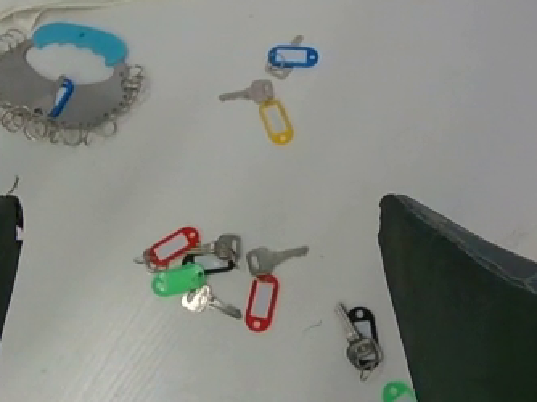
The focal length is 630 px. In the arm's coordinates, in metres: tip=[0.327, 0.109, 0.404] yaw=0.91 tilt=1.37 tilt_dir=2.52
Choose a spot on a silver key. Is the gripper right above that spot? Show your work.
Silver key: pixel (362, 349)
Going straight down, the gripper lands at: (297, 382)
Offset right in the image ~ 0.053 m
Offset up in the image ~ 0.022 m
Image right, in the arm's axes = (cos(yaw), sin(yaw)) = (cos(0.91), sin(0.91)) = (0.614, 0.790)
Image up, in the arm's axes = (-sin(yaw), cos(yaw)) = (-0.790, 0.614)
Move = offset right * image right + offset up * image up = 0.053 * (0.614, 0.790) + 0.022 * (-0.790, 0.614) = (0.015, 0.055) m
Goal = tip + move = (0.327, 0.109) + (0.015, 0.055) = (0.342, 0.164) m
Distance to move = sqrt(0.015**2 + 0.055**2) = 0.057 m
Lined up (within 0.02 m)? 0.057 >= 0.02, so no
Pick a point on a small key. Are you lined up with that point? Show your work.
Small key: pixel (262, 261)
Going straight down, the gripper lands at: (297, 382)
Offset right in the image ~ -0.023 m
Offset up in the image ~ 0.097 m
Image right, in the arm's axes = (cos(yaw), sin(yaw)) = (cos(0.91), sin(0.91)) = (0.614, 0.790)
Image up, in the arm's axes = (-sin(yaw), cos(yaw)) = (-0.790, 0.614)
Move = offset right * image right + offset up * image up = -0.023 * (0.614, 0.790) + 0.097 * (-0.790, 0.614) = (-0.091, 0.041) m
Goal = tip + move = (0.327, 0.109) + (-0.091, 0.041) = (0.236, 0.150) m
Distance to move = sqrt((-0.091)**2 + 0.041**2) = 0.100 m
Lined up (within 0.02 m)? 0.100 >= 0.02, so no
